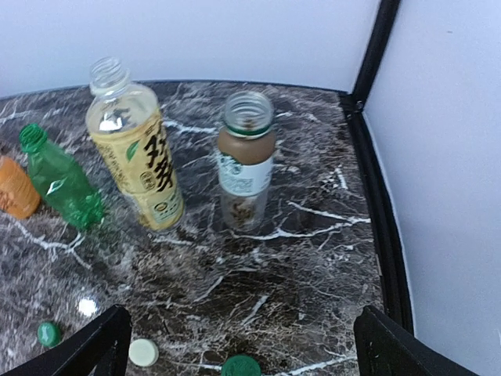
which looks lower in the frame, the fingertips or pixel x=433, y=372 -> Pixel x=433, y=372 is lower in the frame.
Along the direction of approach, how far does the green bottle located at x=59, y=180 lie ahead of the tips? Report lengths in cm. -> 15.5 cm.
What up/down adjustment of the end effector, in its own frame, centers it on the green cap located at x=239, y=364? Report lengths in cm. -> The gripper's vertical error to the green cap located at x=239, y=364, expressed in its own frame, is 16.3 cm down.
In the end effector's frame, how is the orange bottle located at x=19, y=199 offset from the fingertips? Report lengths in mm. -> Go 318 mm to the left, 51 mm down and 191 mm forward.
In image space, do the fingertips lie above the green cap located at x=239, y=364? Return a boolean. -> True.
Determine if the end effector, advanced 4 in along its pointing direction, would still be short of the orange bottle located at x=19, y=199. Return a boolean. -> True
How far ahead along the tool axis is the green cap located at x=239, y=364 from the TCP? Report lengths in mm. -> 65 mm along the approach axis.
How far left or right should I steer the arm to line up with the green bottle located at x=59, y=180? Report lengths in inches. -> 7.7 in to the left, more or less.
